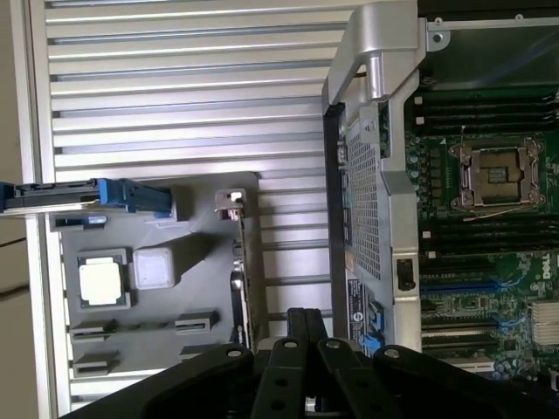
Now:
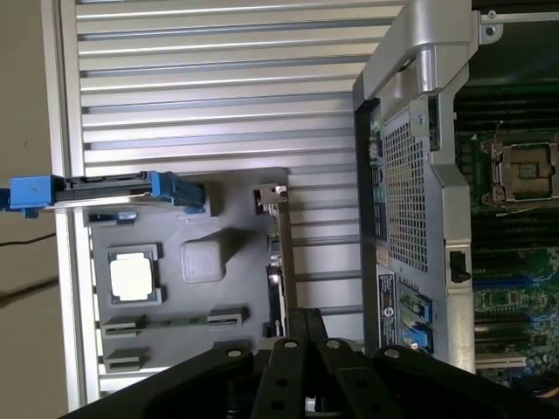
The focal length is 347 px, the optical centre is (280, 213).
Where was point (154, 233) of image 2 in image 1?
[123, 237]
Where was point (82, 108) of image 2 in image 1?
[52, 112]
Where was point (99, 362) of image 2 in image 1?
[69, 366]
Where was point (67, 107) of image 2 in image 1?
[37, 111]
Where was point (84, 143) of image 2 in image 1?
[55, 147]
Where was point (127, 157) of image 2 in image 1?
[98, 161]
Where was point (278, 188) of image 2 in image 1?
[233, 194]
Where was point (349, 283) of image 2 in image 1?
[320, 287]
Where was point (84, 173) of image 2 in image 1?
[54, 177]
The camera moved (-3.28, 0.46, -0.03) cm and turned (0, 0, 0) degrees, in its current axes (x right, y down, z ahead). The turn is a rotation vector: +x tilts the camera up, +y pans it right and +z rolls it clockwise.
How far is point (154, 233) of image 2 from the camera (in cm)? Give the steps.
Match in image 1: (123, 237)
Lens distortion: small
Without the rotation = (123, 237) rotated by (0, 0, 0) degrees = (123, 237)
Parallax in x = 123 - 154 = -31 px
Pixels from centre = 123 - 280 = -157 px
Depth = (focal length * move right - pixels from centre * move ahead) / parallax = (347 * (-3.28) - (-157) * (-0.03)) / (-31) = (-1138.16 - 4.71) / (-31) = -1142.87 / (-31) = 36.9 cm
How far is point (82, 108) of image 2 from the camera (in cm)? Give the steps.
Match in image 1: (52, 112)
Lens distortion: small
Without the rotation = (52, 112) rotated by (0, 0, 0) degrees = (52, 112)
Parallax in x = 52 - 82 = -30 px
Pixels from centre = 52 - 280 = -228 px
Depth = (focal length * move right - pixels from centre * move ahead) / parallax = (347 * (-3.28) - (-228) * (-0.03)) / (-30) = (-1138.16 - 6.84) / (-30) = -1145 / (-30) = 38.2 cm
